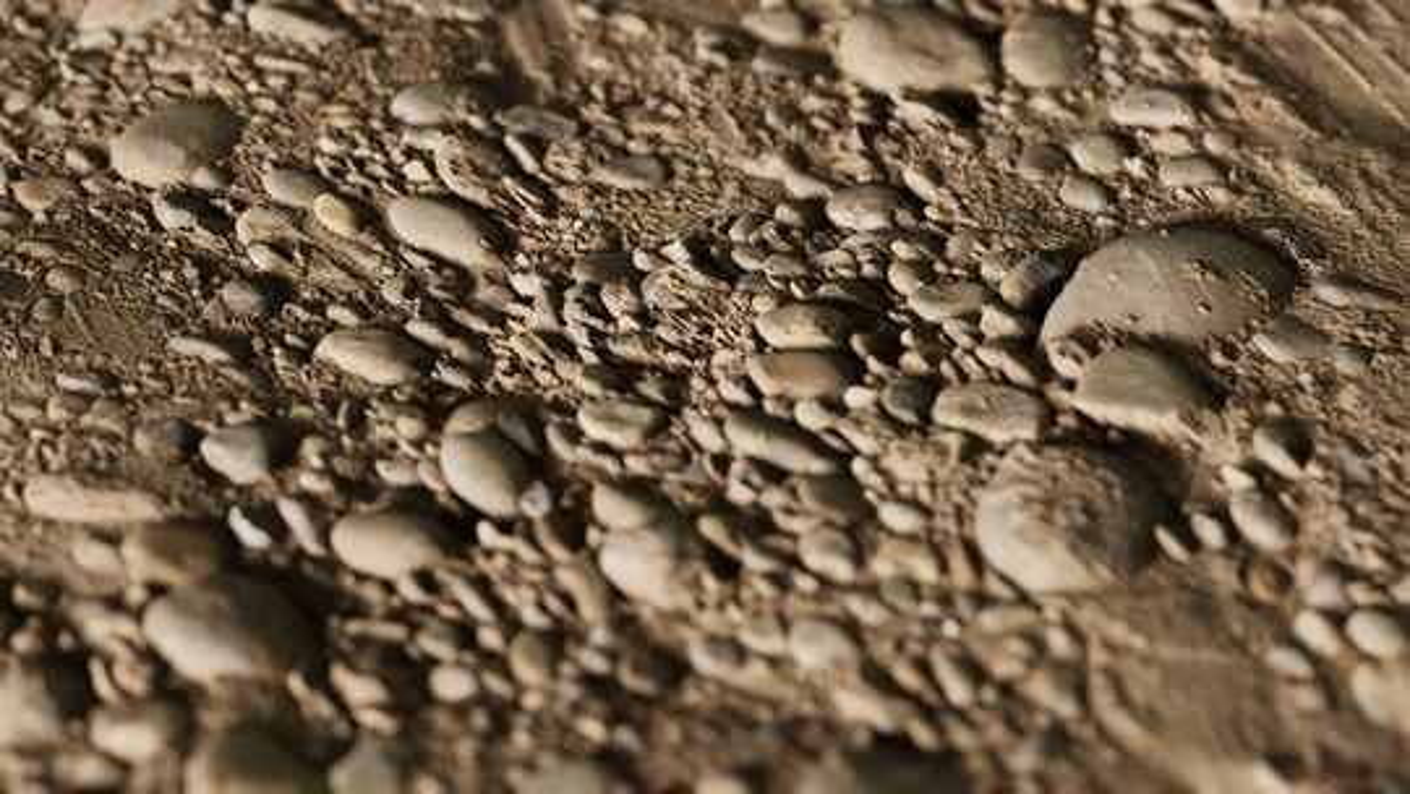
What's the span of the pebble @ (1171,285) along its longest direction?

About 8.2 centimetres, I think.

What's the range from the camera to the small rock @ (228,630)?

The small rock @ (228,630) sits about 77.3 centimetres away.

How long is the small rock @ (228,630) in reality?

That's around 5.2 centimetres.

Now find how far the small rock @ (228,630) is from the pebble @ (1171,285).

They're about 33.6 centimetres apart.

